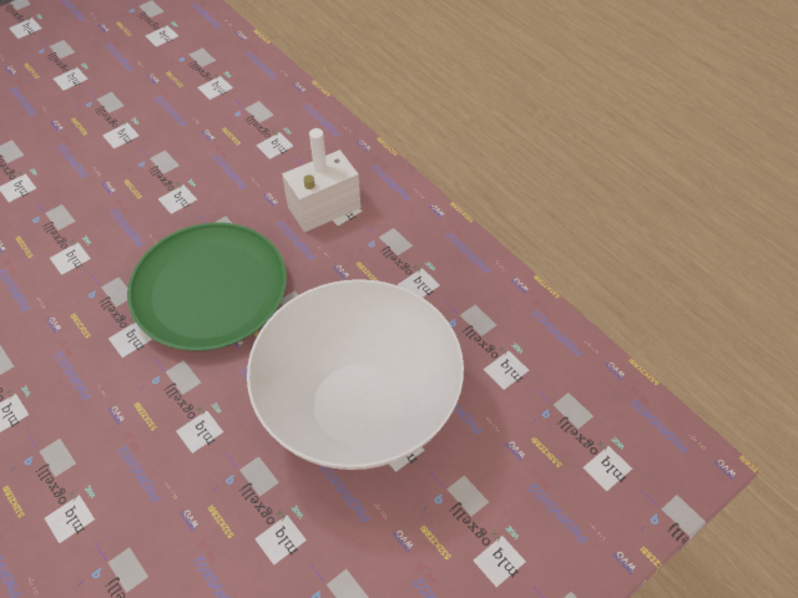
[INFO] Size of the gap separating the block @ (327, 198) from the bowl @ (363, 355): 150 millimeters
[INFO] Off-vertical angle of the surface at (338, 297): 24°
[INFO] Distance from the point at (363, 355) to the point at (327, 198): 216 millimeters
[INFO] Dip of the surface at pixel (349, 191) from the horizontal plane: 90°
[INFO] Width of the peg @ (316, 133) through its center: 16 millimeters
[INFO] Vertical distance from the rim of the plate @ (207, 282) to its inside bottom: 15 millimeters
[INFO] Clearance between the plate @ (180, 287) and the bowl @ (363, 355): 59 millimeters
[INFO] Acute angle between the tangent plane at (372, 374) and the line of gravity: 90°
